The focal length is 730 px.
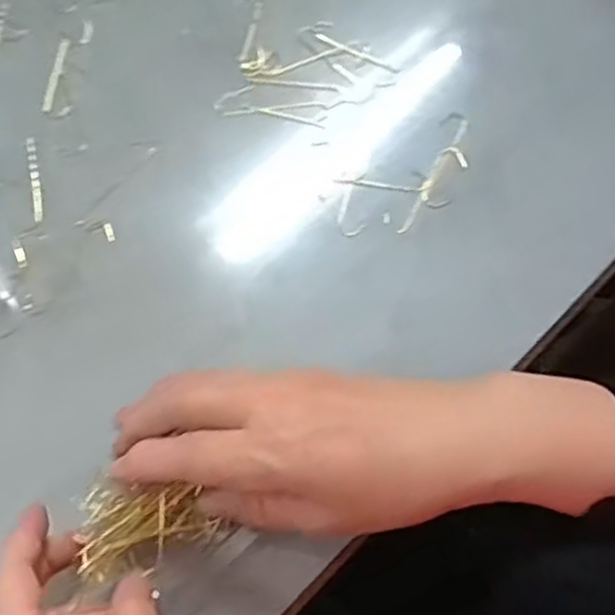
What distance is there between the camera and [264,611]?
31.8 cm

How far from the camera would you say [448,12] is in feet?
1.514

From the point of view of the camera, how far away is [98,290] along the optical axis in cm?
38.6

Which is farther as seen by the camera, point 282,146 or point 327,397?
point 282,146

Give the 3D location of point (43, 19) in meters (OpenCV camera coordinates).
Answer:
(-0.162, -0.172, 0.464)

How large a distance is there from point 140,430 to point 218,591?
8.5 cm

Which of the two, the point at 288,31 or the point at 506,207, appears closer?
the point at 506,207

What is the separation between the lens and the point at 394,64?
447mm

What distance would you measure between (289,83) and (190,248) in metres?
0.122

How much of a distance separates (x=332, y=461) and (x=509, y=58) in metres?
0.281

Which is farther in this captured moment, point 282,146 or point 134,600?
point 282,146

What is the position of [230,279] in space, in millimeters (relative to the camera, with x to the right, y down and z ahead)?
(-41, -13, 385)

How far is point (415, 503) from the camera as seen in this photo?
0.893 feet

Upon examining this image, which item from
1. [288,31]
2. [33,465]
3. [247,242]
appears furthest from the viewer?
[288,31]

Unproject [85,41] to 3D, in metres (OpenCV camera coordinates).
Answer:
(-0.134, -0.157, 0.457)

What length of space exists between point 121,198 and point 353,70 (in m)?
0.158

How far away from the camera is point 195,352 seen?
37.5 centimetres

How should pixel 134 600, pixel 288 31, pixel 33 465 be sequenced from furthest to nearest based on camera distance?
pixel 288 31
pixel 33 465
pixel 134 600

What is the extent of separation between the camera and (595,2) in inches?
18.66

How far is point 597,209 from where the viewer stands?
405 mm

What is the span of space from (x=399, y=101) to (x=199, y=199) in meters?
0.130

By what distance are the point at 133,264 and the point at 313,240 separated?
3.84 inches

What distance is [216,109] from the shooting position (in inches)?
17.11
